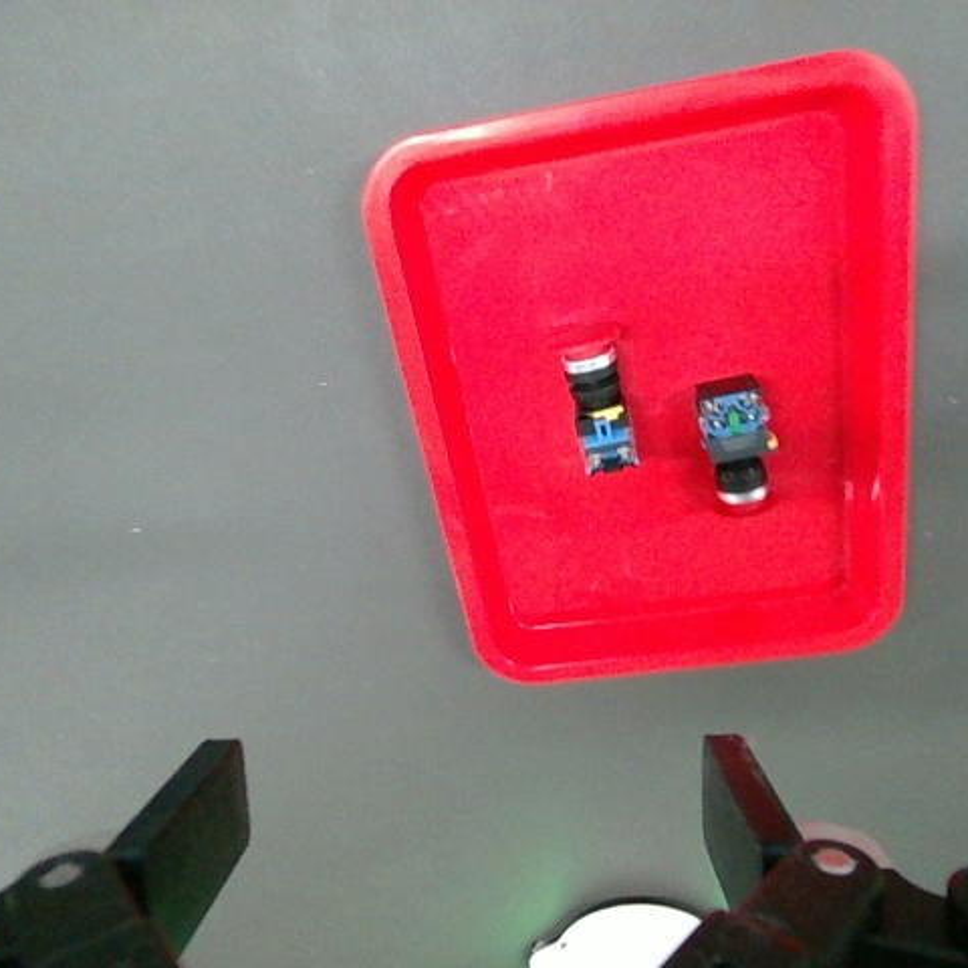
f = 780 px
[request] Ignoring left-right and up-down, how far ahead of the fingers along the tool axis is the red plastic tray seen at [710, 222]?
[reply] ~25.8 cm
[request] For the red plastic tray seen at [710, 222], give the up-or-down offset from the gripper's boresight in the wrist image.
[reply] 18.1 cm up
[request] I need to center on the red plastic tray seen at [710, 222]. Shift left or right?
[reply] Right
